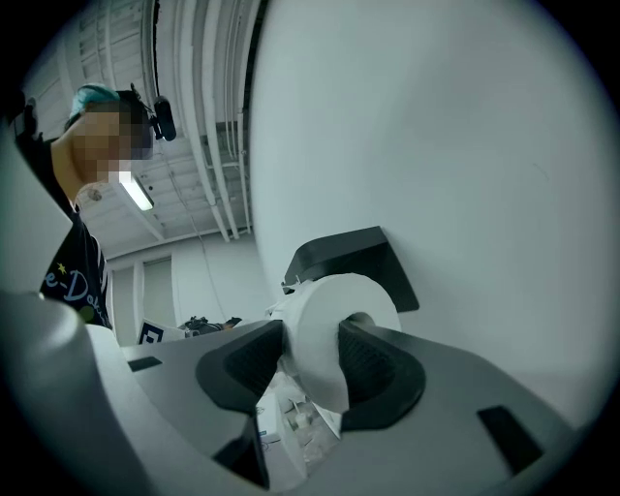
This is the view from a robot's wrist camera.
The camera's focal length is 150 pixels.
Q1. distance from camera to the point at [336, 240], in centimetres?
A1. About 12.7 cm.

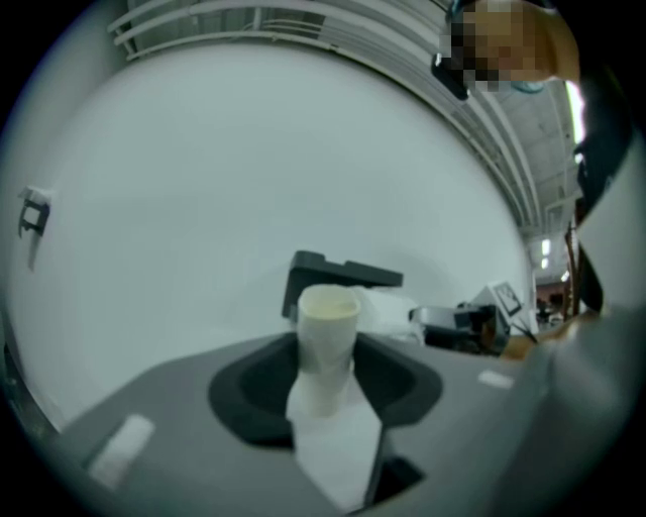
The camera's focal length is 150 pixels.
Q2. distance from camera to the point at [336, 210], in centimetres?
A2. About 31.0 cm.

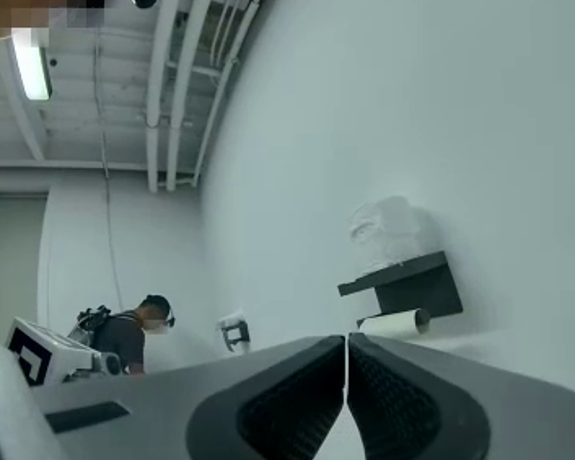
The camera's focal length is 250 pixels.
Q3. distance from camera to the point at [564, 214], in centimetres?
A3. About 16.8 cm.

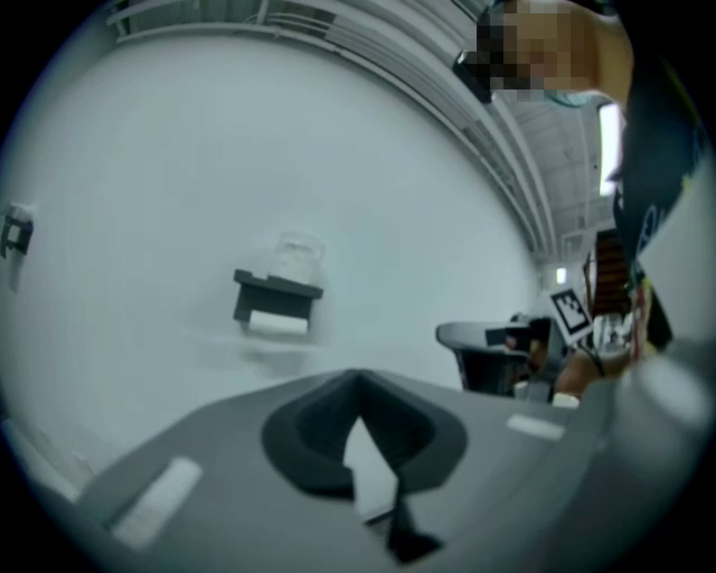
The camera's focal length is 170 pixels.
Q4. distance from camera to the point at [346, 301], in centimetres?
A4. About 45.5 cm.

